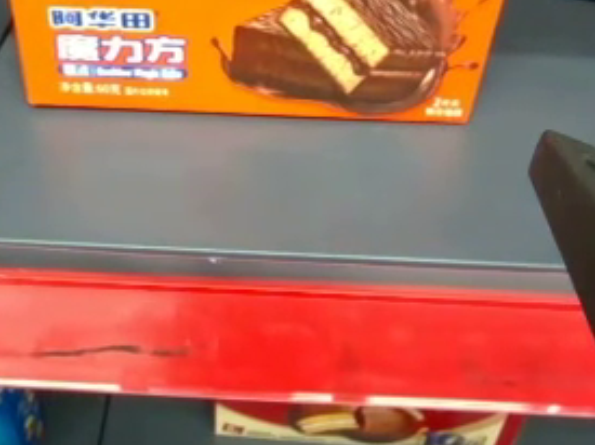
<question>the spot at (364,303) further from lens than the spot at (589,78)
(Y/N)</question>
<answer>N</answer>
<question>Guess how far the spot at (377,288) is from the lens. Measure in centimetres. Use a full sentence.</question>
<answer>In this image, the depth of the spot at (377,288) is roughly 22.2cm.</answer>
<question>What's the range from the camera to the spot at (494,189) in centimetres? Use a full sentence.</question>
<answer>Measured from the camera, the spot at (494,189) is 25.3cm away.</answer>
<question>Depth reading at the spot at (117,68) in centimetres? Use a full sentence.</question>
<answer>The estimated depth of the spot at (117,68) from the camera is 24.8cm.</answer>
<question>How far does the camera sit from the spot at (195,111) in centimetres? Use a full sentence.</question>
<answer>In this image, the depth of the spot at (195,111) is roughly 26.3cm.</answer>
